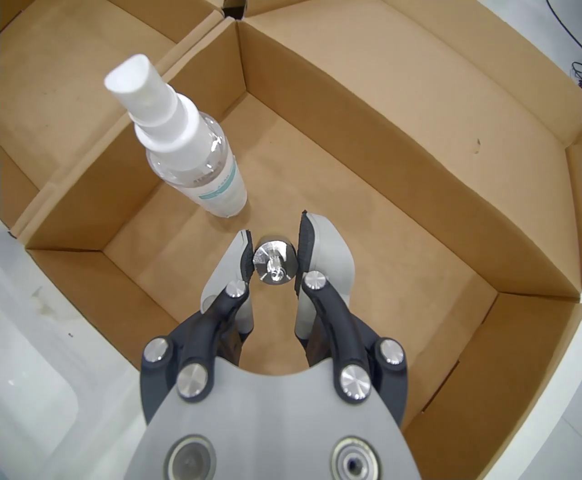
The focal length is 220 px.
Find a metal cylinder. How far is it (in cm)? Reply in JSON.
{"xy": [275, 257], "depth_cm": 11.2}
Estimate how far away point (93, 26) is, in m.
0.216
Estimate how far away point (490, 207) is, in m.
0.133
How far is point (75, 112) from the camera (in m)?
0.204
